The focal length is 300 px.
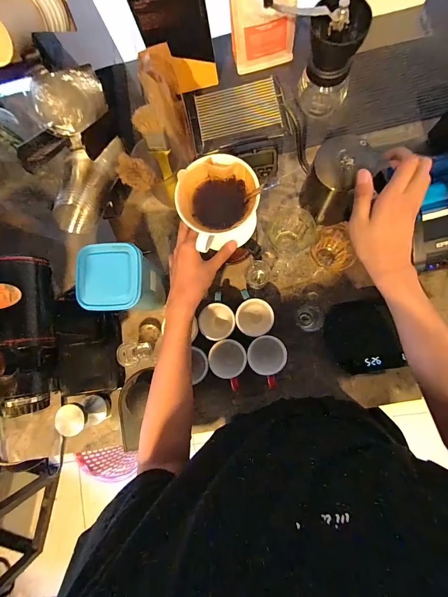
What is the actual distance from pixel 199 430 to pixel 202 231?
1.209ft

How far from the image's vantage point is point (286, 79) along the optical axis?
62.1 centimetres

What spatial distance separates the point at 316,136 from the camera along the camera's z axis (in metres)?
0.586

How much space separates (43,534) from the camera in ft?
4.282

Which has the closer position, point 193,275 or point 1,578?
point 193,275

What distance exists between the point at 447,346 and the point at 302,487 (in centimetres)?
31.3

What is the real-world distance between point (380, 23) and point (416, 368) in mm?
721

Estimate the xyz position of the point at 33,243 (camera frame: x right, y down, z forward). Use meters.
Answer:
(-0.516, -0.150, 0.798)

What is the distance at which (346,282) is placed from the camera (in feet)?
1.759

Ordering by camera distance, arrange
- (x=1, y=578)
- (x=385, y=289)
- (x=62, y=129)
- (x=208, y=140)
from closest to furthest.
1. (x=385, y=289)
2. (x=62, y=129)
3. (x=208, y=140)
4. (x=1, y=578)

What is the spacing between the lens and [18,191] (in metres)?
0.740

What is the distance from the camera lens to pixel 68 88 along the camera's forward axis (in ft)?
1.466

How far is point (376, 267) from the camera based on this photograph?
0.371 meters

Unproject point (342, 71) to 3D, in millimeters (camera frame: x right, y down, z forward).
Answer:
(193, -370, 481)

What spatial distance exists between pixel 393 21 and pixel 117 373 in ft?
2.971

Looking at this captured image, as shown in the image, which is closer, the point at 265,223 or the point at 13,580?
the point at 265,223

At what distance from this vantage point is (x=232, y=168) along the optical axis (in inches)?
16.11

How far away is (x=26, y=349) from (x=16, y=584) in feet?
4.950

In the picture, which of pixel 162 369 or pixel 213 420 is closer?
pixel 162 369

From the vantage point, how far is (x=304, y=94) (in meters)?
0.571

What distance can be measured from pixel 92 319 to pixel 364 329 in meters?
0.497

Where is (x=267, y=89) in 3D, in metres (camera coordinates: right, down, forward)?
(0.082, -0.393, 0.554)

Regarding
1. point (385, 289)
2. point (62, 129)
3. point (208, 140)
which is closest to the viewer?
point (385, 289)
